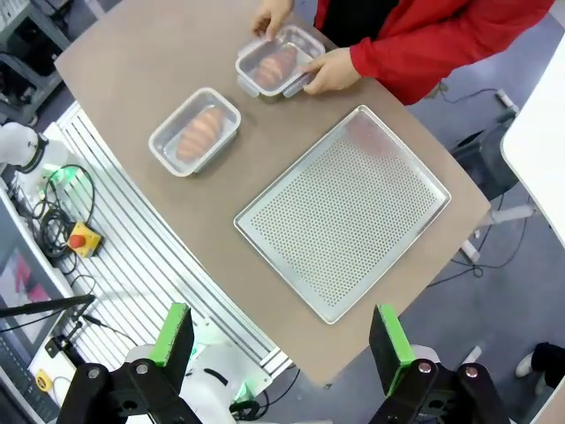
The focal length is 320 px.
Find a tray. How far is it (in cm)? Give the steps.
Pixel: (344, 212)
Opposite edges: (297, 161), (393, 263)
Size in pixels = sqrt((393 - 297)^2 + (263 - 161)^2) = 140 px
True size: about 30.8 cm
Depth = focal length * true size / size in pixels = 320 * 30.8 / 140 = 70.4 cm
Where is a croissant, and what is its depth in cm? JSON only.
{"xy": [203, 132], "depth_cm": 66.2}
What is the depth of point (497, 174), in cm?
117.6
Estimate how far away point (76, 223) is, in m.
0.751
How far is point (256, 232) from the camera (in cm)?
67.8
